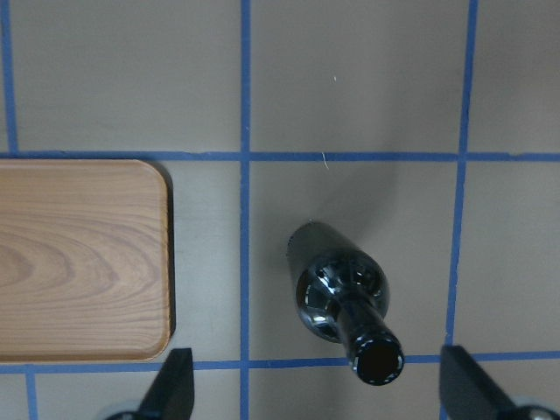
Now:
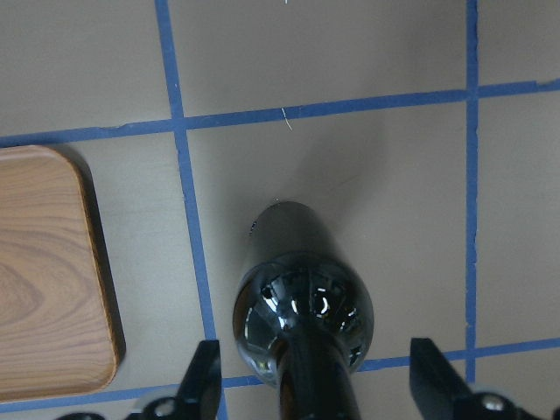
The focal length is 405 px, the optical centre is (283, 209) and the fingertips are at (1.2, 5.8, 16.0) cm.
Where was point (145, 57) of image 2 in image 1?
[228, 105]
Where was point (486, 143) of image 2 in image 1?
[470, 194]
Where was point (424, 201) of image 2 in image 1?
[421, 233]
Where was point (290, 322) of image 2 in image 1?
[337, 289]
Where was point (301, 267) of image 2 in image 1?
[343, 258]
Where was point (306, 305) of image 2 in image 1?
[349, 280]
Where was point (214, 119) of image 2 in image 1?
[272, 155]
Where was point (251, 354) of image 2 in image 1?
[309, 313]
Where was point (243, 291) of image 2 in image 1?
[304, 274]
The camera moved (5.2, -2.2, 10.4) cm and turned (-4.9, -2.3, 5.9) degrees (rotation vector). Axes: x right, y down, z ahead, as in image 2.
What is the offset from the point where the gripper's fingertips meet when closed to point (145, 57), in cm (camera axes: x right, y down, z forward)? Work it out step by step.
In image 1: (228, 105)
Lens distortion: small
Corrected for the turn = (228, 105) rotated by (4.9, 2.3, -5.9) degrees = (231, 73)
Parallax in x = 231 − 145 = 86 px
Pixels from centre = 231 − 283 = -52 px
Depth = (focal length × move right − pixels from centre × move ahead) / parallax = (405 × 5.2 − (-52) × 10.4) / 86 = (2106 − (-540.8)) / 86 = 2646.8 / 86 = 30.8 cm
Right of the camera = (x − centre x) × depth / focal length = (145 − 283) × 30.8 / 405 = -10.5 cm
Down from the camera = (y − centre y) × depth / focal length = (57 − 209) × 30.8 / 405 = -11.6 cm
Offset = (right, down, depth) − fingertips = (-10.5, -11.6, 30.8) − (1.2, 5.8, 16.0) = (-11.7, -17.4, 14.8) cm
Is that point where the fingertips would close? no
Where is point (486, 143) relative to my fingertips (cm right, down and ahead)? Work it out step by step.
In image 1: (470, 194)
Lens distortion: small
Corrected for the turn = (470, 194) rotated by (4.9, 2.3, -5.9) degrees = (487, 138)
Parallax in y = 138 − 143 = -5 px, too small to triangulate
Depth ≈ 34.1 cm
Right of the camera = (x − centre x) × depth / focal length = (486 − 283) × 34.1 / 405 = 17.1 cm
Down from the camera = (y − centre y) × depth / focal length = (143 − 209) × 34.1 / 405 = -5.6 cm
Offset = (right, down, depth) − fingertips = (17.1, -5.6, 34.1) − (1.2, 5.8, 16.0) = (15.9, -11.4, 18.1) cm
Is that point where the fingertips would close? no
